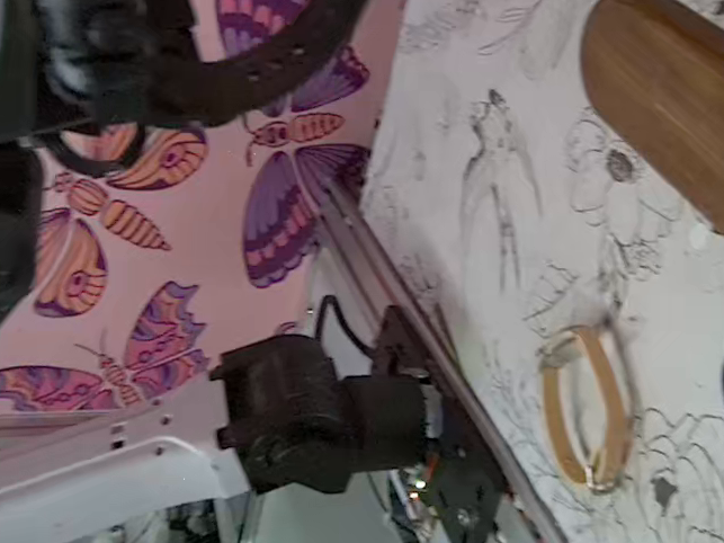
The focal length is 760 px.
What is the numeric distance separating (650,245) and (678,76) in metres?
0.14

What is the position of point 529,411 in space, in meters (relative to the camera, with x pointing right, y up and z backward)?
(0.105, -0.079, -0.465)

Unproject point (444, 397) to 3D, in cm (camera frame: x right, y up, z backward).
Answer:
(6.1, -8.1, -54.5)

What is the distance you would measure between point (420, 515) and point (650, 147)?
383 millimetres

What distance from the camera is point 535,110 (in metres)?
0.47

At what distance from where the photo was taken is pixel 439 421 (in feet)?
1.80

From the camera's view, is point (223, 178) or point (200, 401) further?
point (223, 178)

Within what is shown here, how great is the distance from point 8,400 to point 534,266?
0.60 m

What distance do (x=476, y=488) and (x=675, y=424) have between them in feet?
0.57

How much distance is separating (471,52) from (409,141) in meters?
0.11

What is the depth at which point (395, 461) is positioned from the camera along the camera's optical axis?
1.791 feet

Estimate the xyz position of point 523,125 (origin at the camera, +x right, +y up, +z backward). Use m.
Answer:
(0.106, 0.089, -0.478)

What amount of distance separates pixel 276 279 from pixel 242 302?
0.04 meters

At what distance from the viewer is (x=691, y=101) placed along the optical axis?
23.4 cm

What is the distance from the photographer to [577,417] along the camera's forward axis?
0.42 meters

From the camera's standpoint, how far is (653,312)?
367 mm

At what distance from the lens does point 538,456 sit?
0.46 m

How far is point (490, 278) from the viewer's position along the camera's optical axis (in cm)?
51.1

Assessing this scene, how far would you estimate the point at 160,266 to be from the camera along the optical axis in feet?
2.65
